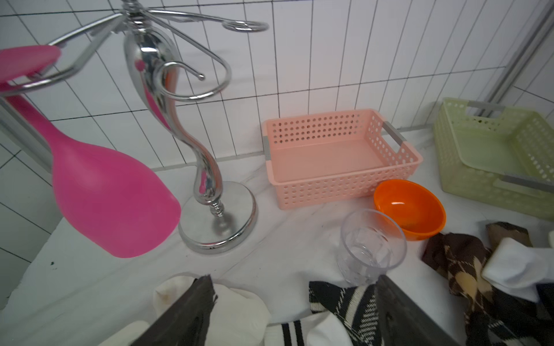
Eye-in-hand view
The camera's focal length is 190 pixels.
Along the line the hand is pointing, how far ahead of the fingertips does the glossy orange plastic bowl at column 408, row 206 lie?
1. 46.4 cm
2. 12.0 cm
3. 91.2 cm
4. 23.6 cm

4

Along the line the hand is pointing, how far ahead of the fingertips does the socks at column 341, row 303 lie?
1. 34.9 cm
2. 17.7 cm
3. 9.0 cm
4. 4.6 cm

3

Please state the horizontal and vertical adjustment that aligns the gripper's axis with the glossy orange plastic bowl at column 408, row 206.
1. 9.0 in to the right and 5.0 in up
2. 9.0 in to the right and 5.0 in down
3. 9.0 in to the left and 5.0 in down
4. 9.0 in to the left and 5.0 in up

2

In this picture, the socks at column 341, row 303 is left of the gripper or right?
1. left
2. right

2

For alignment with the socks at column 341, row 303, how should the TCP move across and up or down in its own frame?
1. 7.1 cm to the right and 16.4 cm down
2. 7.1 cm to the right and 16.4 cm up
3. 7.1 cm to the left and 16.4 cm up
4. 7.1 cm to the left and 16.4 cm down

1

